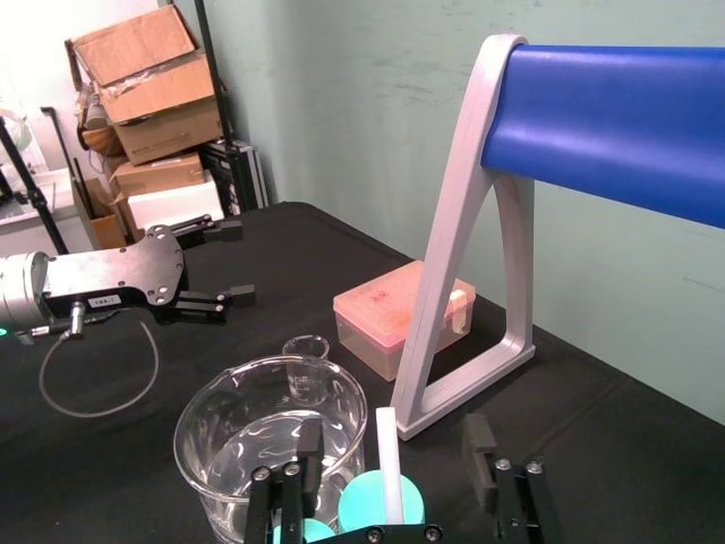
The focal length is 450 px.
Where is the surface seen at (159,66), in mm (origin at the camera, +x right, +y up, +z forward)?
(-726, 744, 1544)

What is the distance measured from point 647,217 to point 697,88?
0.482 metres

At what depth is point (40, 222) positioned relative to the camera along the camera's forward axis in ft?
3.432

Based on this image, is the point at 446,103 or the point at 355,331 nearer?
the point at 355,331

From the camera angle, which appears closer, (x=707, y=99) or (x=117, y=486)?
(x=707, y=99)

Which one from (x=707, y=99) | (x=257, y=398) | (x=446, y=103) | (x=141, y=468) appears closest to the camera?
(x=707, y=99)

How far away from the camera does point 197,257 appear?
65.4cm

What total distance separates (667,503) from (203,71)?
5.760 feet

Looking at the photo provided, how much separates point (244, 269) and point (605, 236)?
1.744ft

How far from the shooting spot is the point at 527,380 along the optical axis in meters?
0.403

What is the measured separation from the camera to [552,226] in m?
0.737

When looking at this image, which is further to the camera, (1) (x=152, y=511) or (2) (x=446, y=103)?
(2) (x=446, y=103)

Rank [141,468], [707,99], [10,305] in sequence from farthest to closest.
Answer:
[141,468] → [10,305] → [707,99]

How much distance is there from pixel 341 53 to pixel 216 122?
834 mm

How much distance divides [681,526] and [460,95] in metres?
0.706

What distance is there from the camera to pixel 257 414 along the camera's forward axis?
278 millimetres

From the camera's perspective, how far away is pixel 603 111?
219 millimetres

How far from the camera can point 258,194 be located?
171.9 cm

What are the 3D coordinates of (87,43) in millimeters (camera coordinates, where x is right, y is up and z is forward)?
(-934, 788, 1477)

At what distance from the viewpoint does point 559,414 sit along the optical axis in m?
0.367

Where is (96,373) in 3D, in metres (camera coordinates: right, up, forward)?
(-0.269, -0.094, 0.440)

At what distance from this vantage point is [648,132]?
0.204 meters

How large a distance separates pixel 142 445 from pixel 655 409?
422mm
